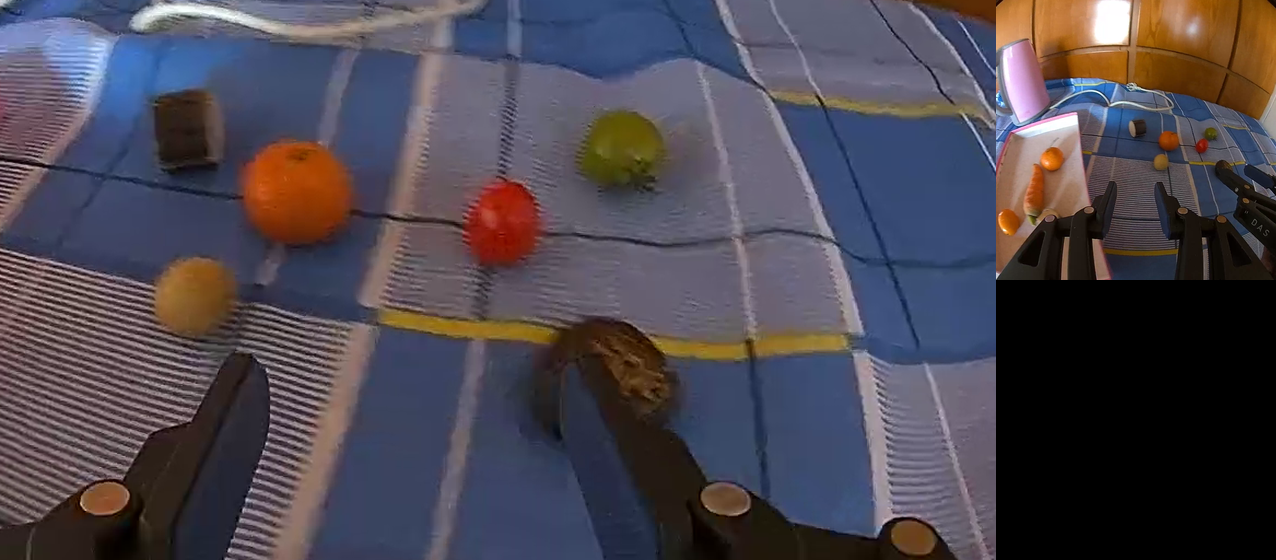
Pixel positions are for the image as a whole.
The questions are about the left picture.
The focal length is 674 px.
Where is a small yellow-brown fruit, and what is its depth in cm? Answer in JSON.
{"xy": [194, 295], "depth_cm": 20.4}
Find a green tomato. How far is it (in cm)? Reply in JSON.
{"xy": [619, 150], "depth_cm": 24.3}
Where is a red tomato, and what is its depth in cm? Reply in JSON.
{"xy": [501, 224], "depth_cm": 22.1}
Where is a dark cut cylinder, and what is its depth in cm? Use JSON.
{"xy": [186, 129], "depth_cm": 25.9}
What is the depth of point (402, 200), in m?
0.258
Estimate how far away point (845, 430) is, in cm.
17.0
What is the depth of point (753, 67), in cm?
31.4
